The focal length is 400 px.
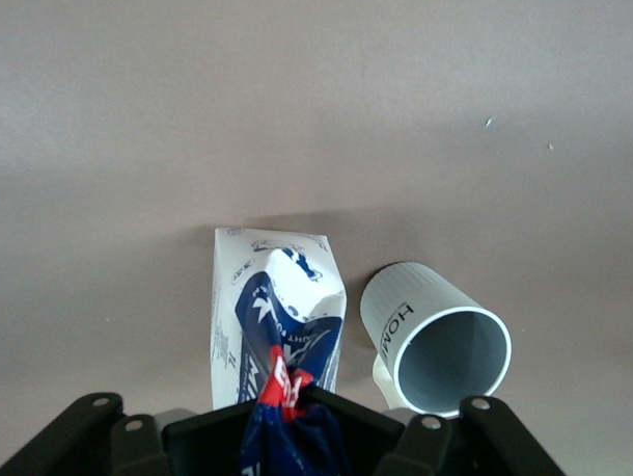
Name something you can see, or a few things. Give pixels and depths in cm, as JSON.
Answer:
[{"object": "milk", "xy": [275, 301], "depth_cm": 15.5}]

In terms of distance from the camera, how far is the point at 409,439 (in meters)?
0.10

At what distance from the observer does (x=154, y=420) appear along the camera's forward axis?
0.354ft

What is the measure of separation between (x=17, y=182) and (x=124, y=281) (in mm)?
96

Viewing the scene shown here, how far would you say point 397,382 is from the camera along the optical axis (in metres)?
0.25

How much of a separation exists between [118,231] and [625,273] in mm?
450

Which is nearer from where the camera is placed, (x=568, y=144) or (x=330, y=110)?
(x=330, y=110)

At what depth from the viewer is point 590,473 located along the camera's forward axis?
0.44m

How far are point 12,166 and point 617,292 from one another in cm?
51.9

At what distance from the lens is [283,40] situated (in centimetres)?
27.8

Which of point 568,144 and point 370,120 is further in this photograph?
point 568,144

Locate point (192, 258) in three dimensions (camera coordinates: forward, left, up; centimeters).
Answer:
(30.9, 9.4, -1.6)

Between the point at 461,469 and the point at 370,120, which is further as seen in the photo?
the point at 370,120

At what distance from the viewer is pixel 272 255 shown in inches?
6.97

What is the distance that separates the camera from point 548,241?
0.35 m

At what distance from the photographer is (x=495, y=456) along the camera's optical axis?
0.09 m

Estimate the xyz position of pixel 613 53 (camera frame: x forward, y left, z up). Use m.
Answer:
(0.316, -0.238, 0.148)

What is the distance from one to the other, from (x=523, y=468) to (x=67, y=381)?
13.54 inches
